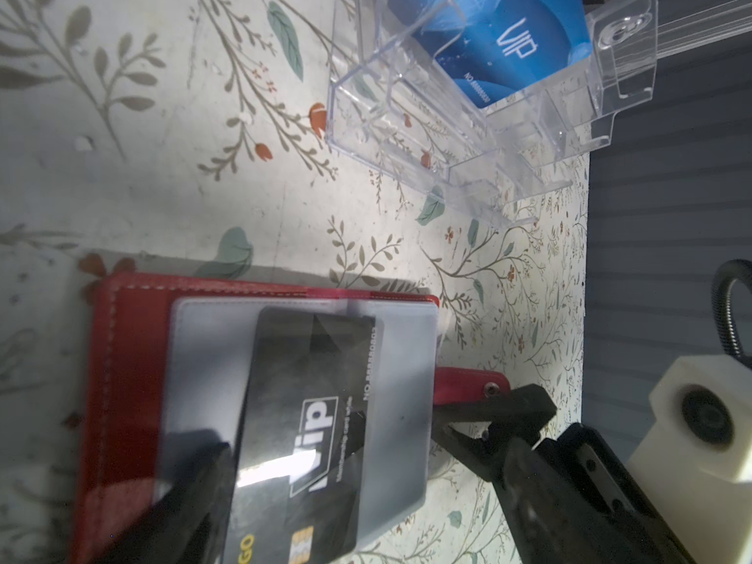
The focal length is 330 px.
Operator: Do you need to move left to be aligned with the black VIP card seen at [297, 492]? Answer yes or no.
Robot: Yes.
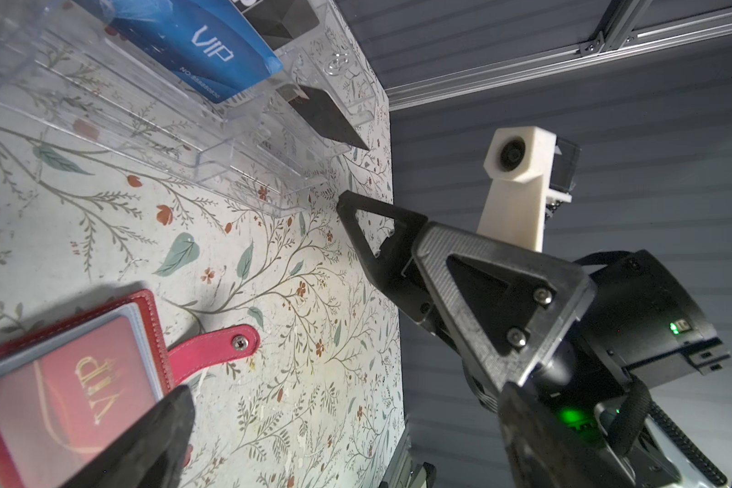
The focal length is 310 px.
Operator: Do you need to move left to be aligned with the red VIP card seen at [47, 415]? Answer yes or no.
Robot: Yes.
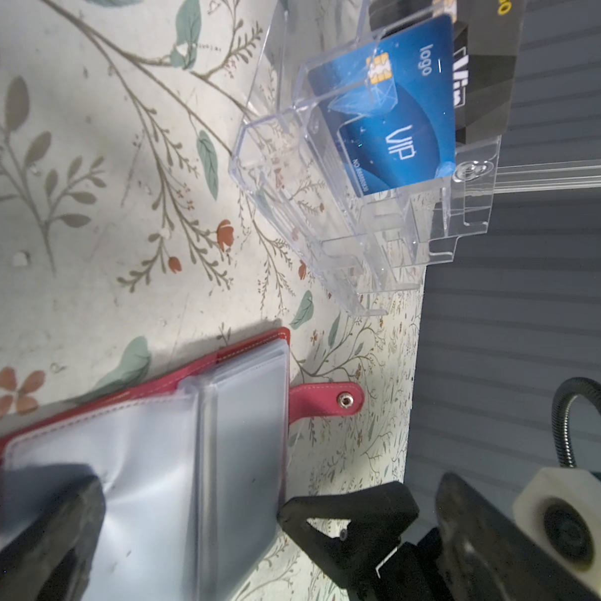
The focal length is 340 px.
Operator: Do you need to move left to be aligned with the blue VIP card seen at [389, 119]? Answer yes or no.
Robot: No.
